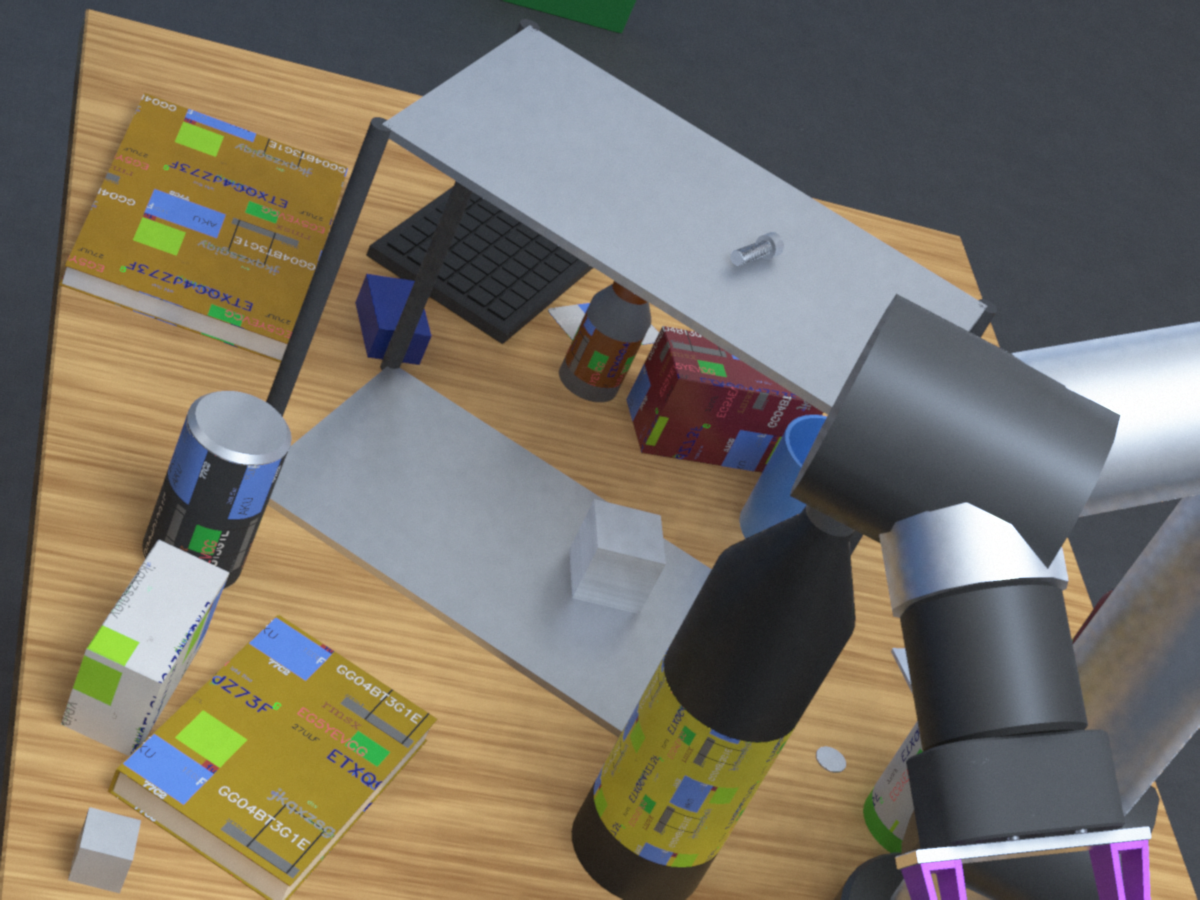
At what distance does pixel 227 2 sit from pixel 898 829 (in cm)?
220.2

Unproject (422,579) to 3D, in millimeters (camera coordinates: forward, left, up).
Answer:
(1641, 119, -87)

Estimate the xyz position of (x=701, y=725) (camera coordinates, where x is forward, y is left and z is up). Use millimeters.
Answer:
(1410, -58, -159)

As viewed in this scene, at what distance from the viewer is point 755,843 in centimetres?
157.9

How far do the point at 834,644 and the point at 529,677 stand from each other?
30.1cm

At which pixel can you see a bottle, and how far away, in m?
(605, 344), 1.836 m

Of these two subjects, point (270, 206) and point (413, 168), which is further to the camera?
point (413, 168)

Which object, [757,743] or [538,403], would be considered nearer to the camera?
[757,743]

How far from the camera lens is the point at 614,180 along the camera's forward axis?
152.0cm

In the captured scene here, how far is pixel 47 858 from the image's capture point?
136.5cm

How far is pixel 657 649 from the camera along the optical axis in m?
1.675

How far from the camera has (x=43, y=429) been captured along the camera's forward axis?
64.26 inches

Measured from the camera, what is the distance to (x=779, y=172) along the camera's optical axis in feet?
12.152

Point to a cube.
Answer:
[617,556]

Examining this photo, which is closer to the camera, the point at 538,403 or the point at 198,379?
the point at 198,379

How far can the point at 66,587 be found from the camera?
1525 mm

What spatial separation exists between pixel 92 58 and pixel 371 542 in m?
0.555

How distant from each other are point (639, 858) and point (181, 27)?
217.5 centimetres

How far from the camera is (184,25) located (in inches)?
133.92
